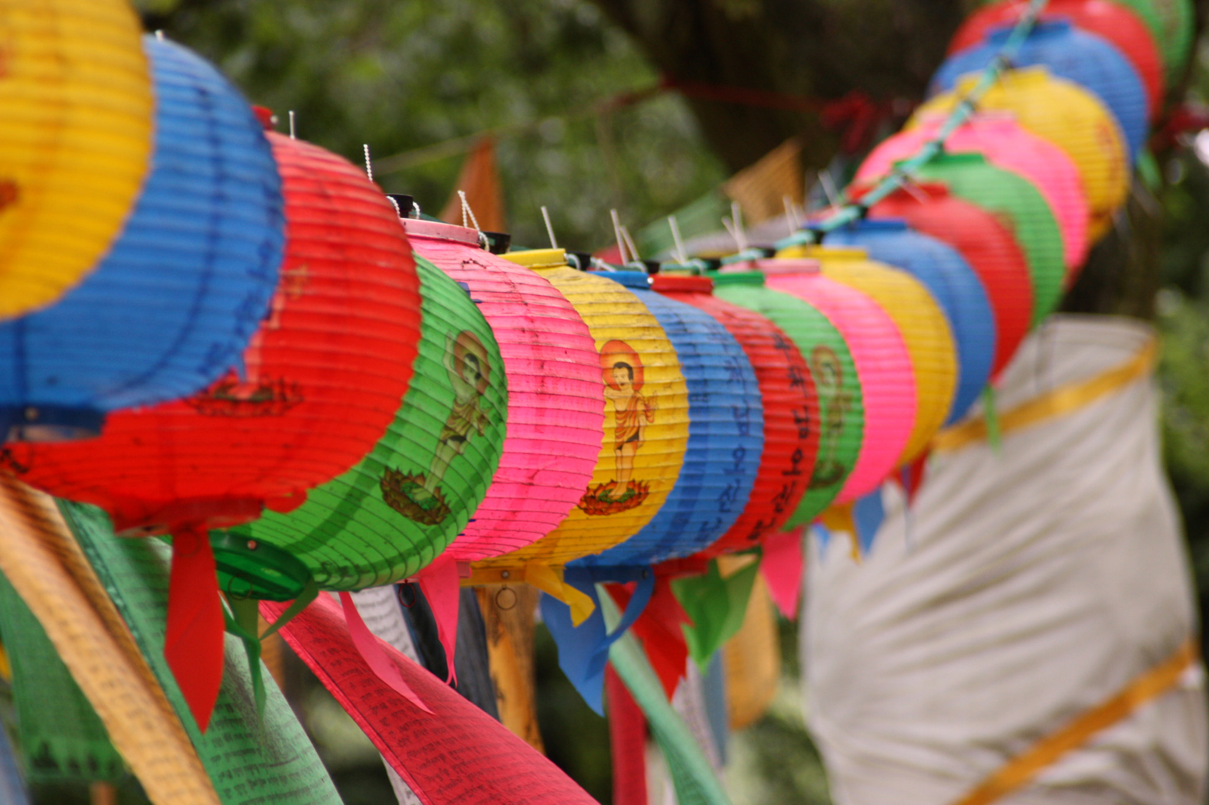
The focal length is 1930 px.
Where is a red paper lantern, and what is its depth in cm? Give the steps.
Location: (777, 410)
Opposite edges: (708, 277), (787, 519)
Apparent size = √((787 − 708)² + (519 − 277)²) = 255 px
True size ≈ 22.3 cm
Depth = focal length × true size ÷ apparent size = 1930 × 22.3 ÷ 255 = 168.8 cm
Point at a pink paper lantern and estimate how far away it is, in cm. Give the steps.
Location: (533, 393)
Opposite edges: (475, 231), (550, 531)
Apparent size = √((550 − 475)² + (531 − 231)²) = 309 px
True size ≈ 22.8 cm
Depth = focal length × true size ÷ apparent size = 1930 × 22.8 ÷ 309 = 142.4 cm
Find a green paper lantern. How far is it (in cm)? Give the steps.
Location: (393, 473)
Opposite edges: (287, 598), (494, 340)
Apparent size = √((494 − 287)² + (598 − 340)²) = 331 px
True size ≈ 22.2 cm
Depth = focal length × true size ÷ apparent size = 1930 × 22.2 ÷ 331 = 129.4 cm
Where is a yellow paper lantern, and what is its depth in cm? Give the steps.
Location: (613, 471)
Opposite edges: (548, 590), (627, 290)
Apparent size = √((627 − 548)² + (590 − 290)²) = 310 px
True size ≈ 24.5 cm
Depth = focal length × true size ÷ apparent size = 1930 × 24.5 ÷ 310 = 152.5 cm
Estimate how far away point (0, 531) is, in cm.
136.4
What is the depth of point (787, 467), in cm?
168.7
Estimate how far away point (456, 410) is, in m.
1.288
